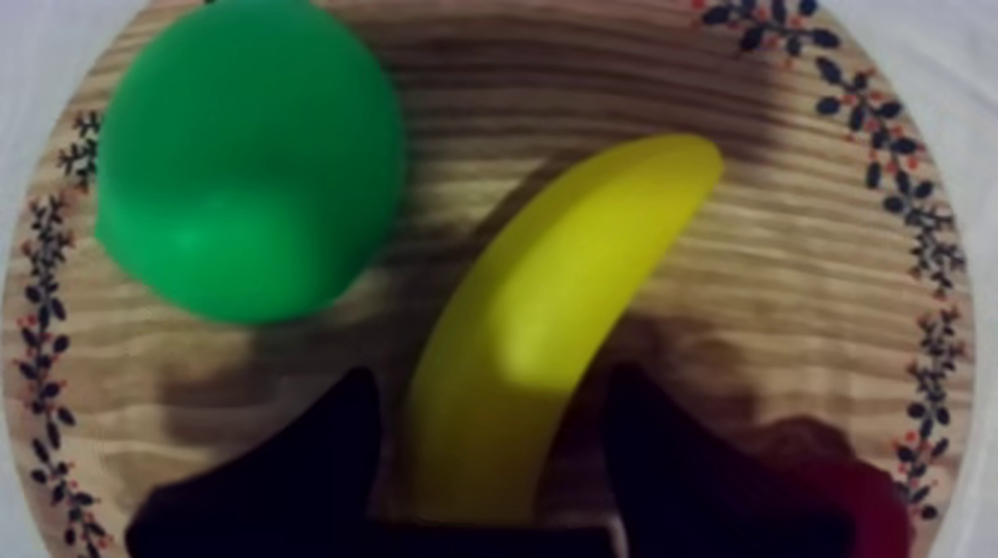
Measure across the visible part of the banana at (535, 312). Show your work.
Real size ≈ 3.0 cm
Endpoints: (466, 274), (599, 348)
Size in the image = √((599 - 466)² + (348 - 274)²) = 152 px
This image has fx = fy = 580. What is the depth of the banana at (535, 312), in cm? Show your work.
Depth = focal length × real size / size in the image = 580 × 3.0 / 152 = 11.4 cm
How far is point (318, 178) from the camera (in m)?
0.090
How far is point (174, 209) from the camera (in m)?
0.084
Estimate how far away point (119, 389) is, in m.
0.134
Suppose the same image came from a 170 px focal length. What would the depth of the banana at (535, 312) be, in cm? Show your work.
Depth = focal length × real size / size in the image = 170 × 3.0 / 152 = 3.4 cm
